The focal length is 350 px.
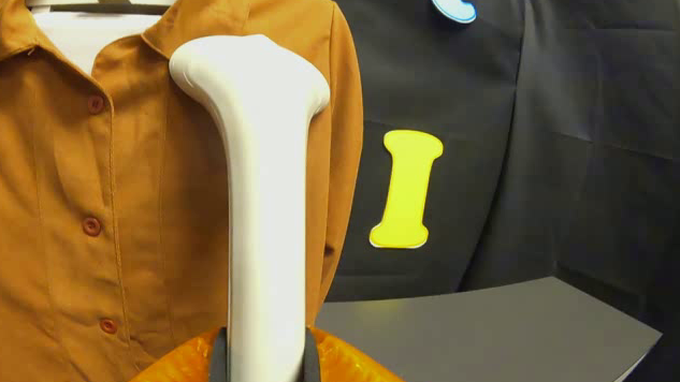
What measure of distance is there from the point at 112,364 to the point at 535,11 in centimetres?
134.9

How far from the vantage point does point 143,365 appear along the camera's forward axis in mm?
226

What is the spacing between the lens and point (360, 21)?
2.253 feet

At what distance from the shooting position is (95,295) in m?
0.208

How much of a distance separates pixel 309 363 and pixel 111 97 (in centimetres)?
21.9

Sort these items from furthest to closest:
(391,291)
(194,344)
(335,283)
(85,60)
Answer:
(391,291) → (335,283) → (85,60) → (194,344)

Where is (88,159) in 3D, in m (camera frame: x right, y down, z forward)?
(-0.170, -0.024, 0.195)

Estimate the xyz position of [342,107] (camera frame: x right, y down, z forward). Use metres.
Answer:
(0.003, -0.075, 0.272)

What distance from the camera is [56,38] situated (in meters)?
0.172

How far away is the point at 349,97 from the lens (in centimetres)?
27.5

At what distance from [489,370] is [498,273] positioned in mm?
706

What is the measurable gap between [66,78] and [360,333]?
0.407 m

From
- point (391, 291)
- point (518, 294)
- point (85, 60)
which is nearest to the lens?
point (85, 60)

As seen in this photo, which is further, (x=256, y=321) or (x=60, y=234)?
(x=60, y=234)

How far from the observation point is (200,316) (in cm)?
24.1

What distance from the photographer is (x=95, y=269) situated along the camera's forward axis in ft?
0.676

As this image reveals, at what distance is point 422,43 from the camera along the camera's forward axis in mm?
753

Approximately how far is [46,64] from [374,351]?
1.399 feet

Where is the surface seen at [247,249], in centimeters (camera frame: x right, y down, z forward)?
(-3.3, 2.5, 12.3)

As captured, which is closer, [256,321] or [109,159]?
[256,321]

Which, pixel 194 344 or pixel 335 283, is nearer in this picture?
pixel 194 344

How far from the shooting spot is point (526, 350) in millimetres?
344

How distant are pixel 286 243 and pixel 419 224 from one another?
0.761 m
